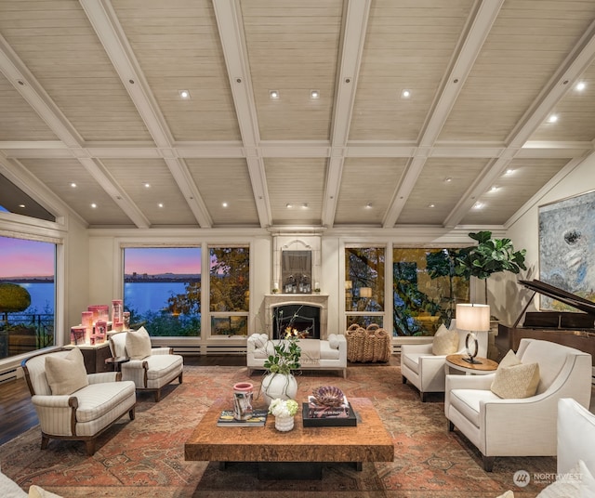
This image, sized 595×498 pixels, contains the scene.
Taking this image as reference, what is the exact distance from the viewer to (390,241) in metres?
7.41

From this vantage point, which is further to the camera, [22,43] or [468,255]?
[468,255]

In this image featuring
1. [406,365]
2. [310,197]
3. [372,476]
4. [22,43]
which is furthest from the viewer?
[310,197]

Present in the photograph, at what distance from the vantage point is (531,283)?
200 inches

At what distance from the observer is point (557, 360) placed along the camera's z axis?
3082 mm

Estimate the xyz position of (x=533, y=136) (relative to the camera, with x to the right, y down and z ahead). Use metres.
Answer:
(3.45, -1.65, 5.16)

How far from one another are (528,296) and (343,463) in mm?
5440

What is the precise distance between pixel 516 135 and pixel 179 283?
22.5 ft

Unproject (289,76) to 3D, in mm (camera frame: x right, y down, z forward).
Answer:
(-95, -2073, 4234)

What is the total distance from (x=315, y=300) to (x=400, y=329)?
200 centimetres

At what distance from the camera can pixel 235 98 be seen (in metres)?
4.40

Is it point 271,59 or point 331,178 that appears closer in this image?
point 271,59

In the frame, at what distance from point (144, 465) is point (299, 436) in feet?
4.86

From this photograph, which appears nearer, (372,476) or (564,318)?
(372,476)

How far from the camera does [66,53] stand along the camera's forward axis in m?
4.01

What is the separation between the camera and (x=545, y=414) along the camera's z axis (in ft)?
9.68

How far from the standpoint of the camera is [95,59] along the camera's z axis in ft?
13.3

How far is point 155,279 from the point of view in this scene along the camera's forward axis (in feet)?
26.6

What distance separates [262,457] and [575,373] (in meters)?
2.62

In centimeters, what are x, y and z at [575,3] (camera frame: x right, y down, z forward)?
(277, -244, 350)

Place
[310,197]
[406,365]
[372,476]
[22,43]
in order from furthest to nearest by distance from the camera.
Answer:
1. [310,197]
2. [406,365]
3. [22,43]
4. [372,476]

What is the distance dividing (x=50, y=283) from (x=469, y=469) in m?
6.97

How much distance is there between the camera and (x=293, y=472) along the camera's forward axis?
284 centimetres
